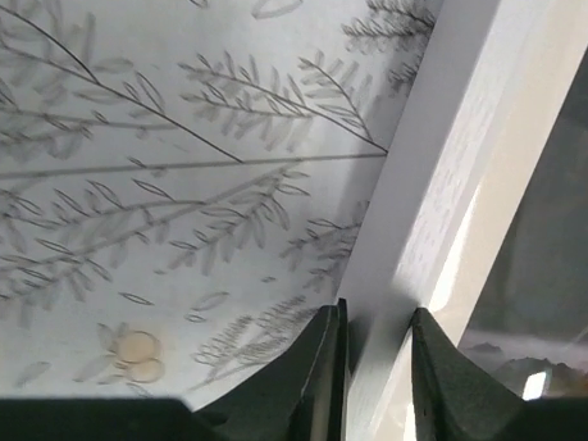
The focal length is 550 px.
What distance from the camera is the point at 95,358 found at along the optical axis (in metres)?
0.149

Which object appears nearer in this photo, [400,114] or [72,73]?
[72,73]

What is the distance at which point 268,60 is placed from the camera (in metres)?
0.134

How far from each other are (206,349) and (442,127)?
87mm

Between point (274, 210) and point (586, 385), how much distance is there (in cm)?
15.1

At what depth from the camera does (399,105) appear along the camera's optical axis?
0.479 ft

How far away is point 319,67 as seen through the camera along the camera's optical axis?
0.137 meters

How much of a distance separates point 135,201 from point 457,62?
0.084 metres

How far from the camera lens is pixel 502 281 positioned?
16.9 cm

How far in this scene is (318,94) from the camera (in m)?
0.140

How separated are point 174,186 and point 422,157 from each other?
6.1 centimetres

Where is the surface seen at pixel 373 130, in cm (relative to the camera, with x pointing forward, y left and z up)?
(14.6, -2.1, 2.4)

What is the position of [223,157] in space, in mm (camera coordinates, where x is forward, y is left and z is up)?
(139, 16, 15)

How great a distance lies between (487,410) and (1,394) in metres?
0.124

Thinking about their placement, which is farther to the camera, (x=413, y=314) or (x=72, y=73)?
(x=413, y=314)

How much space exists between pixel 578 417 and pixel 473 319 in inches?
5.76

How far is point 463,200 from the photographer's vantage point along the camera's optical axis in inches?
5.66

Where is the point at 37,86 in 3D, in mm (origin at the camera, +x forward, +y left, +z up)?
(125, 52, 28)

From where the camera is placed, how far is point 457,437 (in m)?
0.063

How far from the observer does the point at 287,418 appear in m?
0.075
